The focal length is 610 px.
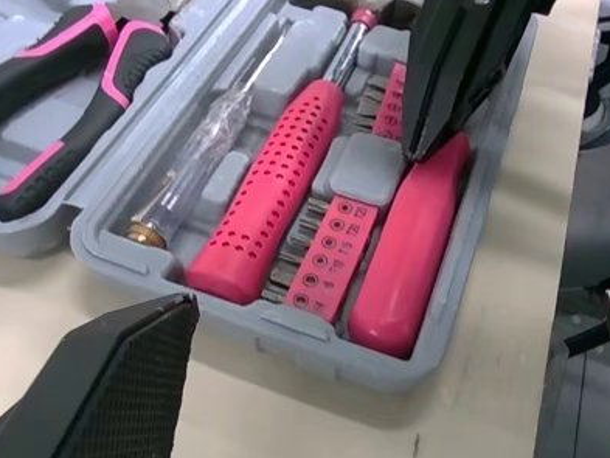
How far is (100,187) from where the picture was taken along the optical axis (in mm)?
206

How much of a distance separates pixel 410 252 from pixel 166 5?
15.7cm

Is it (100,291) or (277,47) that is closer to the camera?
(100,291)

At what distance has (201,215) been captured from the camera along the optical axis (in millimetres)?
210

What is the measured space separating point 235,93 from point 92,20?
0.07 metres

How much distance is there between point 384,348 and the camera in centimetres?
17.7

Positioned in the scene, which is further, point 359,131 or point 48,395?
point 359,131

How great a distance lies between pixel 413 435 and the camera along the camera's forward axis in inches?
6.67

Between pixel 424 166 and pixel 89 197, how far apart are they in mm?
112

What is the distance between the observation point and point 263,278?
194mm

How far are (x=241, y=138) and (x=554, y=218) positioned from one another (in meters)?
0.12

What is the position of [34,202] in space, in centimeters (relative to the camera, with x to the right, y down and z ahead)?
(-8.8, -0.8, 20.8)

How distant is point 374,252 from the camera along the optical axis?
0.19 metres

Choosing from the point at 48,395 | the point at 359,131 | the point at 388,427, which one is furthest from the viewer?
the point at 359,131

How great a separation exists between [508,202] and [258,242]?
93 millimetres

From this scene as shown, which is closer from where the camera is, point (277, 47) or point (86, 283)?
point (86, 283)

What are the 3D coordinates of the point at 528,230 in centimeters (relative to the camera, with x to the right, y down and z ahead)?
(7.9, 0.0, 21.0)

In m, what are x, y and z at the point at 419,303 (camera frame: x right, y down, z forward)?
(0.035, 0.023, 0.184)

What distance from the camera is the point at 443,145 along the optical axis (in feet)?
0.71

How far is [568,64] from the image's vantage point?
0.27m

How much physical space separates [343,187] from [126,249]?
0.07 m

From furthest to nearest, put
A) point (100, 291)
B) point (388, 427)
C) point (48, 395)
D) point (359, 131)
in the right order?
point (359, 131), point (100, 291), point (388, 427), point (48, 395)

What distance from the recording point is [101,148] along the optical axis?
218 millimetres
